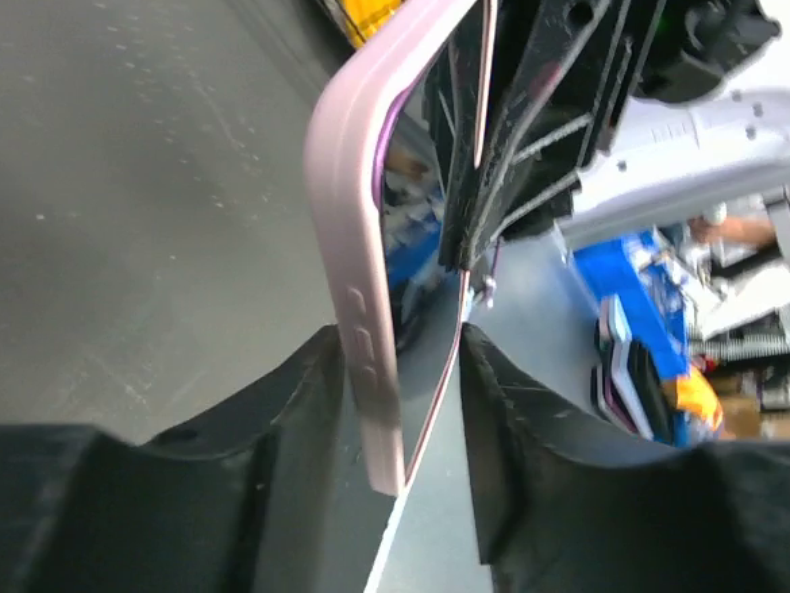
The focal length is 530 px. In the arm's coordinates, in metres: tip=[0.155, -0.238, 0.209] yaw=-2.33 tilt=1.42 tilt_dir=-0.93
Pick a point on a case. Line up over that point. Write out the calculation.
Case: pixel (362, 255)
Going straight down, the gripper lands at: (108, 424)
Error right in the image ≈ -0.057 m, after correcting for the viewing angle (in raw pixels, the point is right of the landing spot)
Error up in the image ≈ -0.013 m, after correcting for the viewing angle (in raw pixels, the point is above the landing spot)
Image right, in the arm's axes = (cos(yaw), sin(yaw)) = (cos(-2.33), sin(-2.33)) = (-0.688, -0.725)
Image up, in the arm's axes = (-sin(yaw), cos(yaw)) = (0.725, -0.688)
Move = error right · image right + error up · image up = -0.057 · (-0.688, -0.725) + (-0.013) · (0.725, -0.688) = (0.030, 0.050) m
Target = tip + move = (0.155, -0.238) + (0.030, 0.050) = (0.185, -0.188) m
Distance to move = √(0.030² + 0.050²) = 0.058 m
Lined up before the move (within 0.02 m)? 0.058 ≥ 0.02, so no
